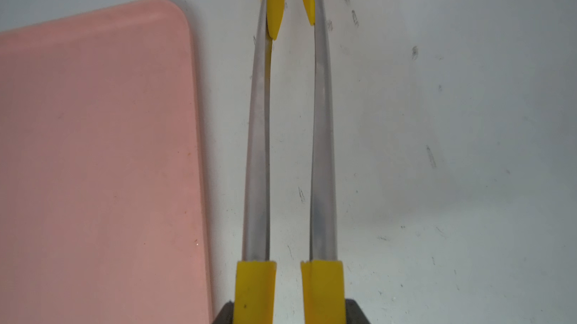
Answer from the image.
**Question:** Align with the flat pink tray at (64,173): left or right? Tell me briefly.
**Answer:** Left, that's it.

**Question:** how much further does the gripper need to advance to be level with the flat pink tray at (64,173)
Tell me briefly.
**Answer:** 120 mm ahead.

